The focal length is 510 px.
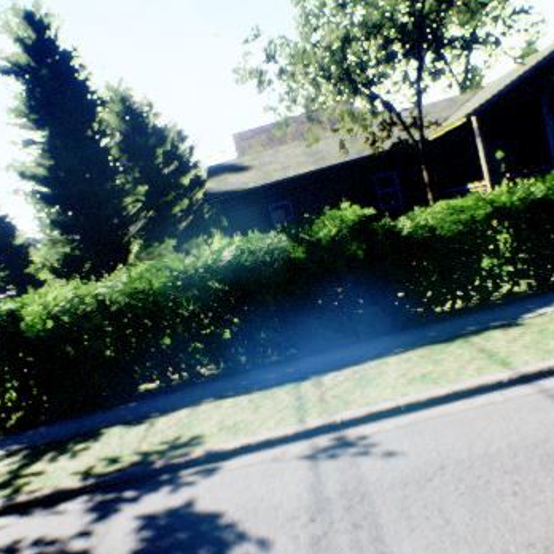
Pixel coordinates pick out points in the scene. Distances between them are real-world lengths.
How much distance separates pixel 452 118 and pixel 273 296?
16.1 m

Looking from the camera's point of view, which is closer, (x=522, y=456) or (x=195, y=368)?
(x=522, y=456)

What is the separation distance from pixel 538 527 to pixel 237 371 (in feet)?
20.2

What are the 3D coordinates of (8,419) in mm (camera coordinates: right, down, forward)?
(-5258, 2788, 9698)

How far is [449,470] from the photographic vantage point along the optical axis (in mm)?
4719

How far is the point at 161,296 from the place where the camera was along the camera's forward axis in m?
9.45

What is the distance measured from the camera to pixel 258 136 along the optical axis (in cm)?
4737

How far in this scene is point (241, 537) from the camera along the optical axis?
450 cm

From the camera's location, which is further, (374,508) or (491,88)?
(491,88)

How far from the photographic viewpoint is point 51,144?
47.5ft

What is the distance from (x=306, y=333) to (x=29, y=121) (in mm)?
11072

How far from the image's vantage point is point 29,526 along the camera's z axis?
580 centimetres

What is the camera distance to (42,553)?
511cm

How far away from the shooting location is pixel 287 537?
4326 millimetres

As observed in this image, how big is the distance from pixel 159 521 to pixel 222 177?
71.7 feet

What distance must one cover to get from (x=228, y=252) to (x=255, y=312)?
1.26 m

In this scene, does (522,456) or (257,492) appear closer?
(522,456)

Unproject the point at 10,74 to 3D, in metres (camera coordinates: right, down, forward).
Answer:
(-8.02, -6.07, 15.20)

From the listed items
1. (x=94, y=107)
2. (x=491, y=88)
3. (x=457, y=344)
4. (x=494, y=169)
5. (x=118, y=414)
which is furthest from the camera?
(x=494, y=169)

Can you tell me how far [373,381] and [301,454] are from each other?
1.88m

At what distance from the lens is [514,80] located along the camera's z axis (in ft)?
59.2

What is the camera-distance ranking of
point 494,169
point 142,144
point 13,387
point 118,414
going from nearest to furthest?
point 118,414 < point 13,387 < point 142,144 < point 494,169

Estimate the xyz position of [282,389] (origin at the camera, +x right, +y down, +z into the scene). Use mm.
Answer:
(71, 1768, 7954)
